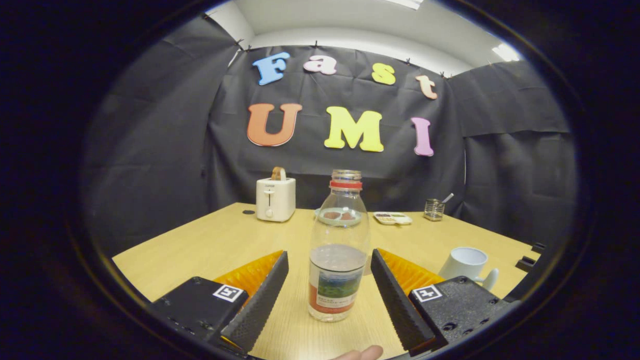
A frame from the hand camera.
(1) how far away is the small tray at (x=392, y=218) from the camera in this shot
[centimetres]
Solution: 65.1
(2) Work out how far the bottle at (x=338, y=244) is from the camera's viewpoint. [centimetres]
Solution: 13.7
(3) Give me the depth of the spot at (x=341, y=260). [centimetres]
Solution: 13.2
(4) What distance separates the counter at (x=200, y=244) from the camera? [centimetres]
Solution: 33.4
